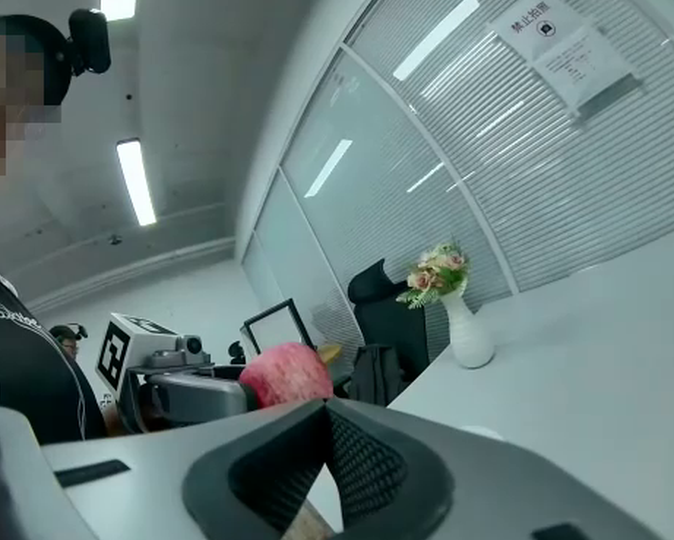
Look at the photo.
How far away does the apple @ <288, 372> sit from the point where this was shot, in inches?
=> Approximately 5.9 inches.
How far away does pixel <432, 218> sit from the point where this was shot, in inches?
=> Approximately 42.2 inches.
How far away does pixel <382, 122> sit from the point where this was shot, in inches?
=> Approximately 44.5 inches.
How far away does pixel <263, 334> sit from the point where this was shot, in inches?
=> Approximately 59.7 inches.
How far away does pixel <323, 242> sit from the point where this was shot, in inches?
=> Approximately 71.8 inches.
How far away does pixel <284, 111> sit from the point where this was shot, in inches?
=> Approximately 68.0 inches.
